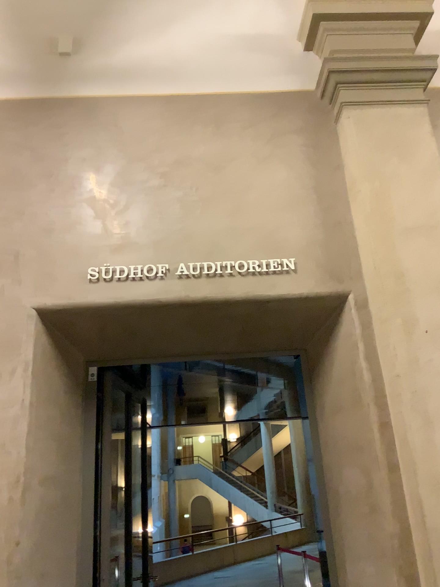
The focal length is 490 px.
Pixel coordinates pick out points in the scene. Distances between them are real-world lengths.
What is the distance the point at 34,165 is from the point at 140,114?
2.51 feet

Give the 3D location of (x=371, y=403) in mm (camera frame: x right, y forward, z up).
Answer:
(812, 2605, -620)

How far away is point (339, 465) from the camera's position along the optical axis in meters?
2.84

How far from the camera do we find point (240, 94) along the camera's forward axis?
3.36 meters

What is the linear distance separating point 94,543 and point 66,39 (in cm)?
338

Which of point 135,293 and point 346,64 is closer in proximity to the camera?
point 135,293

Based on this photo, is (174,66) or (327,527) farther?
(174,66)

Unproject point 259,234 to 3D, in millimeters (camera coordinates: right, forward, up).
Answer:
(243, 2965, 324)

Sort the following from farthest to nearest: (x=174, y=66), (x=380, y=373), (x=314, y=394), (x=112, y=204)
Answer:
(x=174, y=66), (x=314, y=394), (x=112, y=204), (x=380, y=373)

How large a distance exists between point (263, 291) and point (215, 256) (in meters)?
0.35

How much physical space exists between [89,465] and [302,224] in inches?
78.6

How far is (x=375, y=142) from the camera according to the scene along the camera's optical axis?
9.92 feet

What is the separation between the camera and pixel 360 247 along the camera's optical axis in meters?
2.83

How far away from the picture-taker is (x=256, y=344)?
3.20 metres

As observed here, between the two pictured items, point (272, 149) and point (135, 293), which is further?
point (272, 149)

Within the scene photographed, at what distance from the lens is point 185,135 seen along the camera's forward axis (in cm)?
322

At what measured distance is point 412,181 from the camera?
2916 millimetres

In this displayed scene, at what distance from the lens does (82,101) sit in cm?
329

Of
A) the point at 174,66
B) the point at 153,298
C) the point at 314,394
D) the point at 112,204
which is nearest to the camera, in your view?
the point at 153,298

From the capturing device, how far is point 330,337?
119 inches

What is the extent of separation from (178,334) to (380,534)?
1540 millimetres

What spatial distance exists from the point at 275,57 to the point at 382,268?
1.78 m

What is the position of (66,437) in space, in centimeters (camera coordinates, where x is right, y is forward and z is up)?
(-89, 286, -88)
